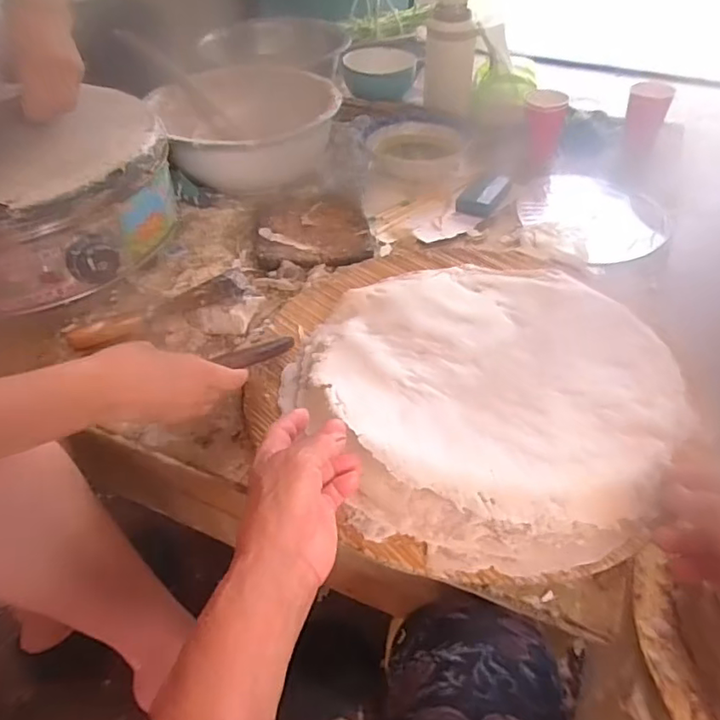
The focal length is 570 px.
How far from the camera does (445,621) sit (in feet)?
1.330

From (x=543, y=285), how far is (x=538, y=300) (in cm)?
2.8

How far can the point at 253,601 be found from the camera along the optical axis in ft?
1.018

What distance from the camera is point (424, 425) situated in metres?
0.488

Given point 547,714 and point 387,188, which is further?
point 387,188

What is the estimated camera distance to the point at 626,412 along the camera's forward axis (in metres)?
0.505

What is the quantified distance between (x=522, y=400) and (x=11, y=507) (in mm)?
421

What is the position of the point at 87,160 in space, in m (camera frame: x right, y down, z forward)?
(-0.286, -0.209, 0.593)

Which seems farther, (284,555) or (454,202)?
(454,202)

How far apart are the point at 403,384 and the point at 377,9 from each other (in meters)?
1.936

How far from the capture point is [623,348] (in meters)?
0.557

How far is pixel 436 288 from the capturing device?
2.067 feet

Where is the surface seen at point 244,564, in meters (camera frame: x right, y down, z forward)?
(-0.065, 0.115, 0.318)

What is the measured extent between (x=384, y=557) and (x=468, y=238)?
0.466 m

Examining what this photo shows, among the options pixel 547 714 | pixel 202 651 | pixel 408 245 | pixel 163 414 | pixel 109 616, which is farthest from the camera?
pixel 408 245

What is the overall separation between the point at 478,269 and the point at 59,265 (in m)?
0.466

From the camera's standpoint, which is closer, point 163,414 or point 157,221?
point 163,414

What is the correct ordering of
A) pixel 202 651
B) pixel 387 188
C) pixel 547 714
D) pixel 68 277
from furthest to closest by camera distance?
1. pixel 387 188
2. pixel 68 277
3. pixel 547 714
4. pixel 202 651

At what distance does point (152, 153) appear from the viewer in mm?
648

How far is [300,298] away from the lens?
664 millimetres

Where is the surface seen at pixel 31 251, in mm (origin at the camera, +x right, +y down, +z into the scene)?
(-332, -109, 570)

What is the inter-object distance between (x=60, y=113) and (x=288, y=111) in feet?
1.159

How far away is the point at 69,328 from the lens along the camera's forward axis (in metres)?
0.623
